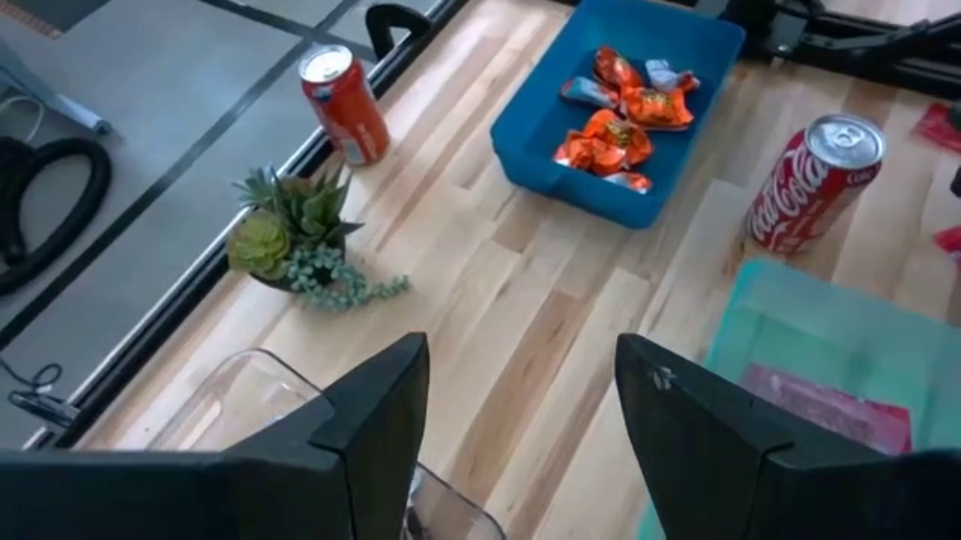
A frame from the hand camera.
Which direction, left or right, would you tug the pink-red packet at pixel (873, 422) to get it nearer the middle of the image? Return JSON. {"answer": "left"}
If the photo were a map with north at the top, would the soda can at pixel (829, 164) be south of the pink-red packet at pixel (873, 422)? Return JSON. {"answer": "no"}
